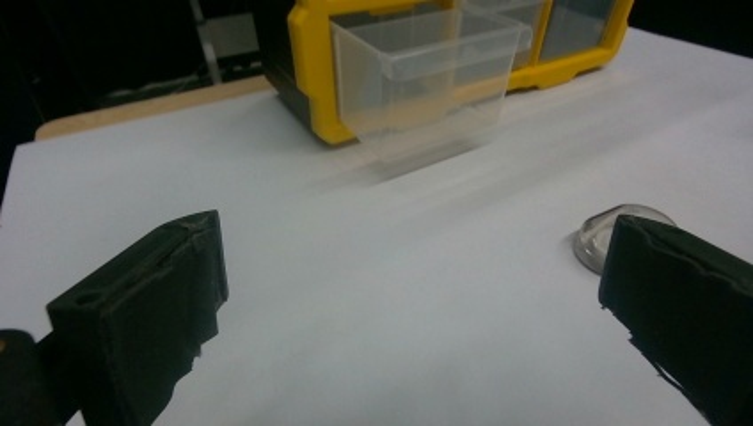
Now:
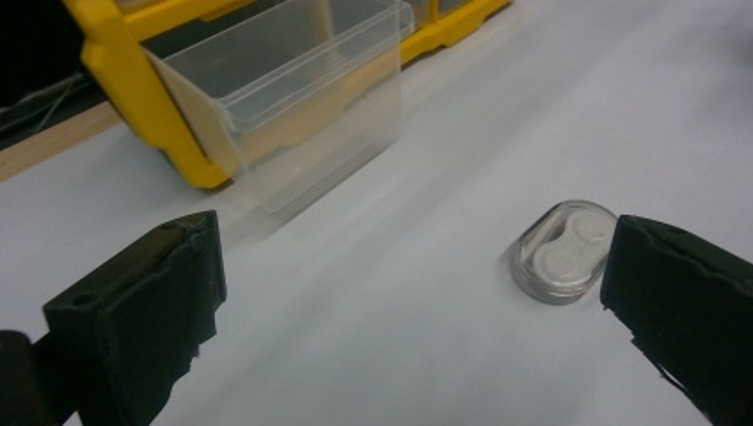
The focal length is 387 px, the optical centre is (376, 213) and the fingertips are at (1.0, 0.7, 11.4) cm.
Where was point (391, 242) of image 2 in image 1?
[473, 209]
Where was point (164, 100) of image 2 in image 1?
[328, 61]
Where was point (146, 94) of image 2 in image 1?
[319, 53]
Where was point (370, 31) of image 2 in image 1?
[498, 36]
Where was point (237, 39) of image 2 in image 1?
[389, 31]
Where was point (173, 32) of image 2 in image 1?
[348, 17]
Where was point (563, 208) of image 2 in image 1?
[626, 209]
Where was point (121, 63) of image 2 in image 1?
[313, 26]
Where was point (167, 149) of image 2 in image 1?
[315, 100]
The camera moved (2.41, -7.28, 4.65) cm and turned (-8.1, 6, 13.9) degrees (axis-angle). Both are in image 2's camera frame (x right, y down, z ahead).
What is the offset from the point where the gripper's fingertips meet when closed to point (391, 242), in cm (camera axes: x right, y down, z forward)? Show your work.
Match in image 1: (473, 209)
Lens distortion: small
Without the rotation = (473, 209) rotated by (8.1, -6, -13.9) degrees = (422, 137)
Disparity in y = 137 - 242 = -105 px
Pixels from centre = 137 - 213 = -76 px
Depth = (focal length · move down - pixels from centre · move ahead) / disparity = (387 · (-7.28) - (-76) · 4.65) / (-105) = (-2817.36 - (-353.4)) / (-105) = -2463.96 / (-105) = 23.5 cm
Right of the camera = (x - centre x) · depth / focal length = (391 - 376) · 23.5 / 387 = 0.9 cm
Down from the camera = (y - centre y) · depth / focal length = (242 - 213) · 23.5 / 387 = 1.8 cm
From the fingertips = (right, down, depth) - fingertips = (0.9, 1.8, 23.5) - (1.0, 0.7, 11.4) = (-0.1, 1.1, 12.1) cm
Would closing now pinch that exact spot? no
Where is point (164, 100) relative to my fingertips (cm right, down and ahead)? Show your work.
Match in image 1: (328, 61)
Lens distortion: small
Without the rotation = (328, 61) rotated by (8.1, -6, -13.9) degrees = (236, 13)
Disparity in y = 13 - 100 = -87 px
Pixels from centre = 13 - 213 = -200 px
Depth = (focal length · move down - pixels from centre · move ahead) / disparity = (387 · (-7.28) - (-200) · 4.65) / (-87) = (-2817.36 - (-930)) / (-87) = -1887.36 / (-87) = 21.7 cm
Right of the camera = (x - centre x) · depth / focal length = (164 - 376) · 21.7 / 387 = -11.9 cm
Down from the camera = (y - centre y) · depth / focal length = (100 - 213) · 21.7 / 387 = -6.3 cm
From the fingertips = (right, down, depth) - fingertips = (-11.9, -6.3, 21.7) - (1.0, 0.7, 11.4) = (-12.9, -7.0, 10.3) cm
Would closing now pinch that exact spot? no
